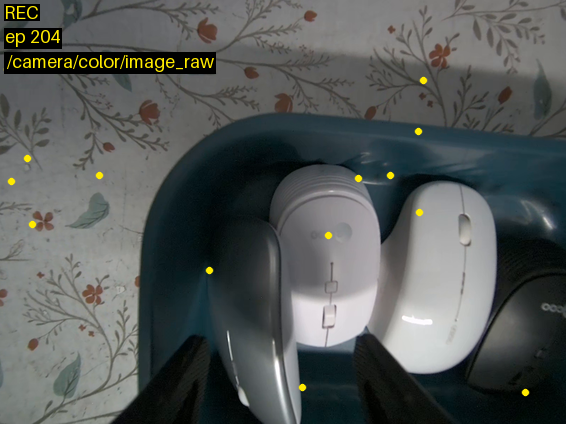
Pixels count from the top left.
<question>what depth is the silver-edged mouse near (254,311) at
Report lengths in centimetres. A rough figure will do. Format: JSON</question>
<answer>{"estimate_cm": 10}</answer>
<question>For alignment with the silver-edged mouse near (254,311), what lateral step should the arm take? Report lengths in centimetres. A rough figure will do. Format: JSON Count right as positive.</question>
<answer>{"right_cm": -1}</answer>
